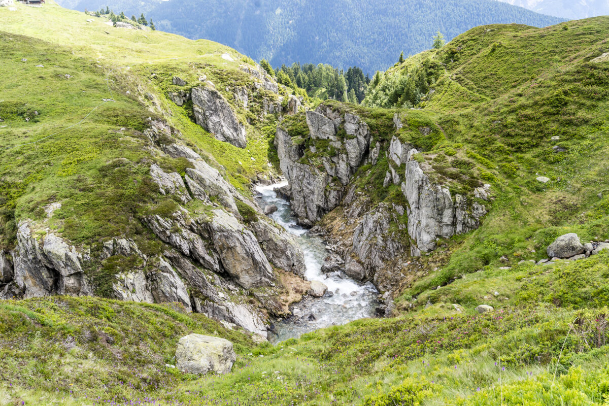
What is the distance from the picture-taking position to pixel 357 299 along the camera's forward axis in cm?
3341

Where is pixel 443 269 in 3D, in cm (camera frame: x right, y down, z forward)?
(1423, 679, 2653)

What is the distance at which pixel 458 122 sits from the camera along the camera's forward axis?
42375mm

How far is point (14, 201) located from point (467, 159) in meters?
52.9

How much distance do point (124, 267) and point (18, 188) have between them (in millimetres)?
17715

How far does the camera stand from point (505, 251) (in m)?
23.5

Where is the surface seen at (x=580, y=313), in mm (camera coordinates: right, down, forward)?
(7856, 3153, 7355)

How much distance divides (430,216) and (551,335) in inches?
1049

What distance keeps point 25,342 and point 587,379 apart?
16.1 m

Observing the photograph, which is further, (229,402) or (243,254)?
(243,254)

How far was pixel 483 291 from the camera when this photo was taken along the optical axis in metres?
18.9

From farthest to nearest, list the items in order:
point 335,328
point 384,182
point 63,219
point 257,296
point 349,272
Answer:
point 384,182
point 349,272
point 257,296
point 63,219
point 335,328

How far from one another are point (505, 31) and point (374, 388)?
83299mm

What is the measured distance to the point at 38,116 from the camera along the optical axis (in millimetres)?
45188

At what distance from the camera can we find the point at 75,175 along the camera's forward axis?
30.4m

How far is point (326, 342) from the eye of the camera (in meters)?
17.1

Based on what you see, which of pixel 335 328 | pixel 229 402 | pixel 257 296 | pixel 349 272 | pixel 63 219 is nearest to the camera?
pixel 229 402

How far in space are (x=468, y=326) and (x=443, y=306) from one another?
31.2 ft

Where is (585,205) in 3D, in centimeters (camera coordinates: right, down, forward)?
(2561, 21, 2355)

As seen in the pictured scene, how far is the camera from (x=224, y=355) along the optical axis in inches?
572

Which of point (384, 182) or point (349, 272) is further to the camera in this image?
point (384, 182)

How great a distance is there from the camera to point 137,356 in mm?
12680

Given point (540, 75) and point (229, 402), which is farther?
point (540, 75)
